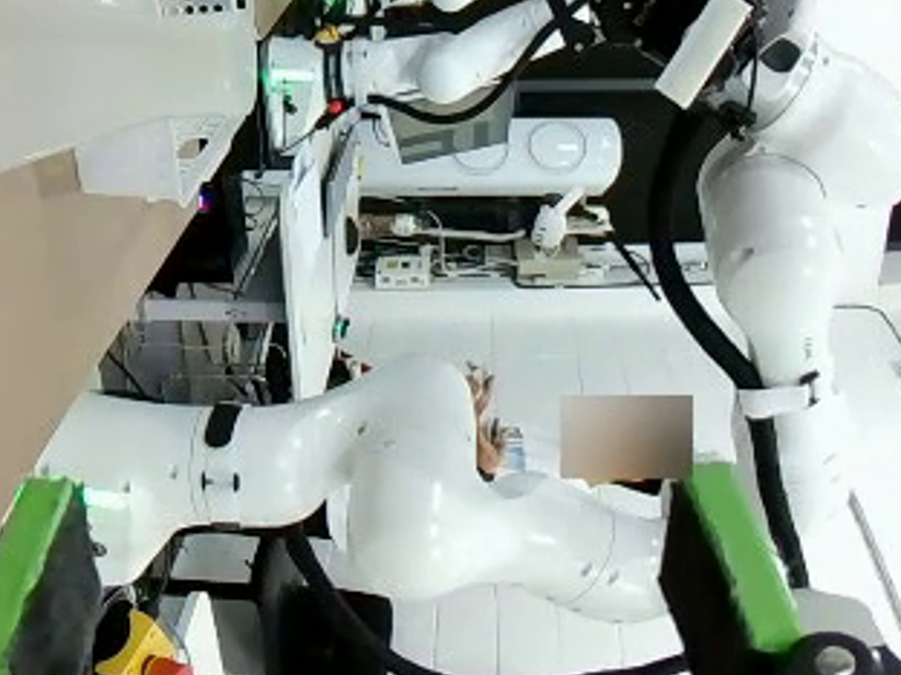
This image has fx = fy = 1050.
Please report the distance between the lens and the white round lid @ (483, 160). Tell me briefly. Roughly 365.8 cm.
